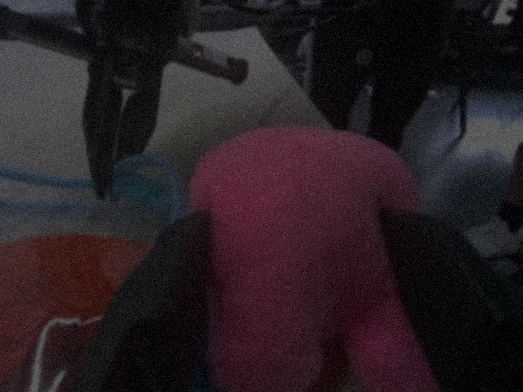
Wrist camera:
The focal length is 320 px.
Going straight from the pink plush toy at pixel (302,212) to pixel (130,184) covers 0.114 m.
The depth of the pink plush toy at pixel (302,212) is 0.082 m.
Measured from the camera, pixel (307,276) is 0.080 m away.
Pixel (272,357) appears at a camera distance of 0.079 m.
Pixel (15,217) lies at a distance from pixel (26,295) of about 0.077 m.
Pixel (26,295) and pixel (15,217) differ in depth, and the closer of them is pixel (26,295).
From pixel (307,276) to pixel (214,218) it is 0.030 m.
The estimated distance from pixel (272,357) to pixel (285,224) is 0.033 m.
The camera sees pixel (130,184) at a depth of 0.165 m.
